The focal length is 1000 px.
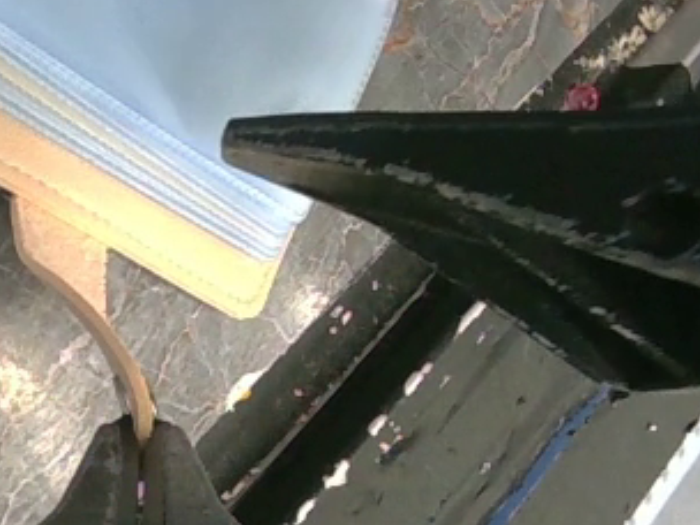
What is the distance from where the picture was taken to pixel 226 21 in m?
0.189

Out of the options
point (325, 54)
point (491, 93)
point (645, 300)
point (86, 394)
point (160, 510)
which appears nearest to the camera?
point (160, 510)

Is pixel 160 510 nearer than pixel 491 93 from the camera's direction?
Yes

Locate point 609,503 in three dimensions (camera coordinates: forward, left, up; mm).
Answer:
(329, -79, -76)

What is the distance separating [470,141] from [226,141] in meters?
0.045

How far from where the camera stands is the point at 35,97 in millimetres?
162

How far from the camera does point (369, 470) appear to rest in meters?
0.249

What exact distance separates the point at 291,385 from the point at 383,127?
4.70 inches

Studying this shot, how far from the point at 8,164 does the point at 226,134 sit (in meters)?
0.038

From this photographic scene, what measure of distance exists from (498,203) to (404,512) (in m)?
0.149

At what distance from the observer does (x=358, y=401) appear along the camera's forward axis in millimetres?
252

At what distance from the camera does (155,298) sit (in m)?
0.196

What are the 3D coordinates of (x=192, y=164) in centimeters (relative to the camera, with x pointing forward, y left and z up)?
(18.8, 3.0, 1.8)

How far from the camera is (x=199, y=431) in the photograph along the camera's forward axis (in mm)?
208

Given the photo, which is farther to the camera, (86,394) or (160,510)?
(86,394)

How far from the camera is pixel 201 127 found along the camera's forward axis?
0.188m

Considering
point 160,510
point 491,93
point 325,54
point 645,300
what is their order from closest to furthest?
1. point 160,510
2. point 645,300
3. point 325,54
4. point 491,93

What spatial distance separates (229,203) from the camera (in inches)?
7.75

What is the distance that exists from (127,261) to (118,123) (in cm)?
2.9

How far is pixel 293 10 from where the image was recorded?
0.202 metres

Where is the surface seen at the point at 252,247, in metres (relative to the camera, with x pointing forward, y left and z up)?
(0.205, 0.021, 0.003)

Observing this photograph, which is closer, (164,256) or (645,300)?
(645,300)

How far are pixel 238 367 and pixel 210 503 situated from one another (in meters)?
0.106
